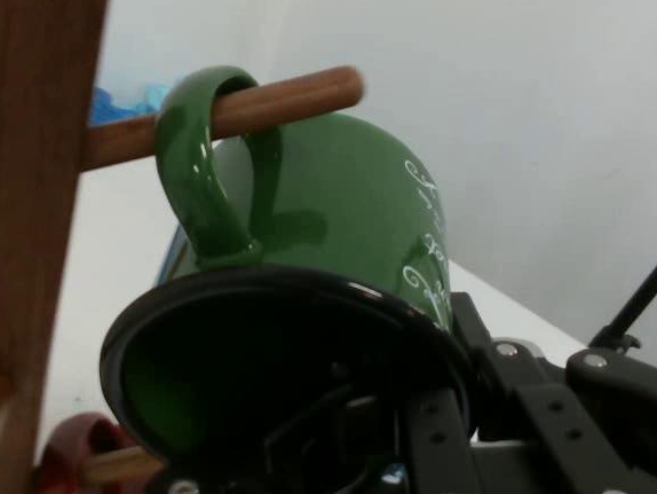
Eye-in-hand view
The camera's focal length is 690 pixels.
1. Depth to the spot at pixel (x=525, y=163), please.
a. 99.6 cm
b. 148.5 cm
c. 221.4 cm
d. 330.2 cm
a.
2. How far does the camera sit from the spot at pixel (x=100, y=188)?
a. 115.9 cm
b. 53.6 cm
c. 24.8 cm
b.
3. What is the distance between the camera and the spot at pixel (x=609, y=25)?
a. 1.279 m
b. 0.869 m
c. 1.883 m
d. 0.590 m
b.
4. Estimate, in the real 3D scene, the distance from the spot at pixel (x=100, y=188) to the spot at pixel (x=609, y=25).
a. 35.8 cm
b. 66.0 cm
b.
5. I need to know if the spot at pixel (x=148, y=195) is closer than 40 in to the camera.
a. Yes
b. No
a.
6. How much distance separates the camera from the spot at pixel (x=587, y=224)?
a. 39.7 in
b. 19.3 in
a.
